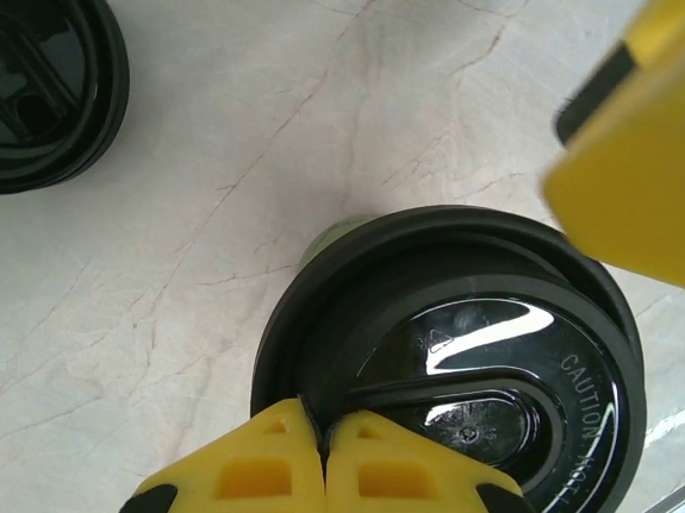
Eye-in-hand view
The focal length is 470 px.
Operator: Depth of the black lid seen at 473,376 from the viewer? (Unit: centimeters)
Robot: 9.1 centimeters
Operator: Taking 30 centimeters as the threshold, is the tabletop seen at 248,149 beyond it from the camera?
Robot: no
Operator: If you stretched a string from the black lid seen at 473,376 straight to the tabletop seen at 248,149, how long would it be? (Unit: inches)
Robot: 5.6 inches
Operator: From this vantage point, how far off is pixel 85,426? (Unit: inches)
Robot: 8.3 inches
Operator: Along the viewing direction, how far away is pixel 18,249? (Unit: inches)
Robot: 7.6 inches
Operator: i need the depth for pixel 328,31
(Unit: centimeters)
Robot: 19.1 centimeters
